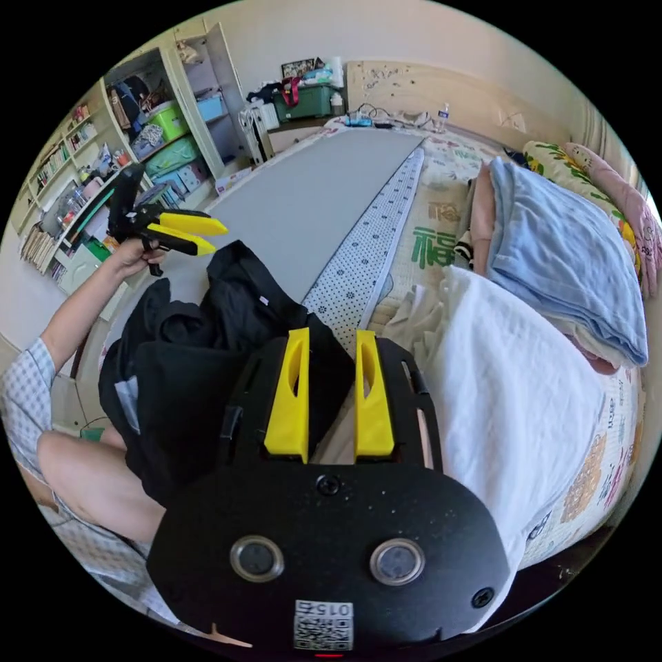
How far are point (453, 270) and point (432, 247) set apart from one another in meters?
0.274

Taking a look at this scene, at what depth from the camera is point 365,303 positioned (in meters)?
0.347

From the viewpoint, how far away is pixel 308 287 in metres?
0.369

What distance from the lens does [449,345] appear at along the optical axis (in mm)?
152

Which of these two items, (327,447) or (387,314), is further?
(387,314)

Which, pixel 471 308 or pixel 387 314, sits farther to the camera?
pixel 387 314

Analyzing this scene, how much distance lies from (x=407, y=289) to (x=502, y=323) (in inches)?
8.96

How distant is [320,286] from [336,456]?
295 millimetres

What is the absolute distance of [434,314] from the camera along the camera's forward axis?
0.223 m

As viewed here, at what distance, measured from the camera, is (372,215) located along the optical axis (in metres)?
0.447

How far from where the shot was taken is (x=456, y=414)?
0.135 meters

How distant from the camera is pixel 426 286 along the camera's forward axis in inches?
13.92

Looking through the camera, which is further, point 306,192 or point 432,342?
point 306,192

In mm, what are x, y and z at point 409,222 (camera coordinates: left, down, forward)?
(-198, -297, 431)

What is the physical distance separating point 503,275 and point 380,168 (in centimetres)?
65.4

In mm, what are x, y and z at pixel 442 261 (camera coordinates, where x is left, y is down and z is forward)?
(-242, -167, 374)

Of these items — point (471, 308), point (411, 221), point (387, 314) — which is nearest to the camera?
point (471, 308)

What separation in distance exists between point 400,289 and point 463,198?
47.9 centimetres

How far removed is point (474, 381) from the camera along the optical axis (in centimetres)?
13.7

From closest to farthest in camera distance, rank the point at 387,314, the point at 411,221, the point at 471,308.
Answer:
the point at 471,308 → the point at 387,314 → the point at 411,221

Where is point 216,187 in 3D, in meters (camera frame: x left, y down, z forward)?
(1.426, -1.826, 1.697)

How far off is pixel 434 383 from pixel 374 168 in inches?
32.03

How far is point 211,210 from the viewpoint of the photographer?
59.7cm
